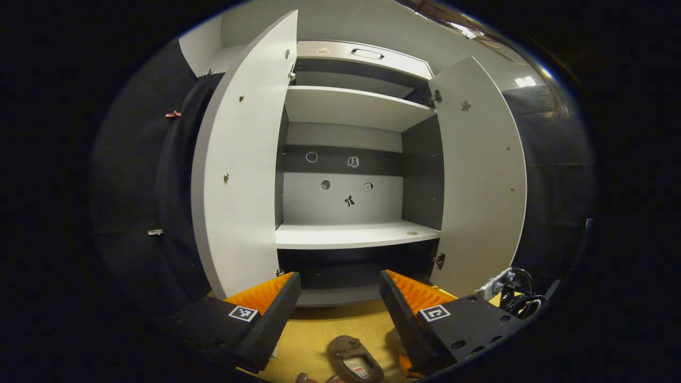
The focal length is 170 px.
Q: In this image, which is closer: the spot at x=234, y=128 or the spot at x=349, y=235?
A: The spot at x=234, y=128, by the look of it.
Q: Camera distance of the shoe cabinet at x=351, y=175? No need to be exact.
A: About 67 cm.
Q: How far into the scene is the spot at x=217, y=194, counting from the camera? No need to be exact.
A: 12 cm from the camera.
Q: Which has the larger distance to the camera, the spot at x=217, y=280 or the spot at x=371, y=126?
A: The spot at x=371, y=126, it's more distant.
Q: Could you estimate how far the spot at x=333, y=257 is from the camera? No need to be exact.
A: Depth: 66 cm.
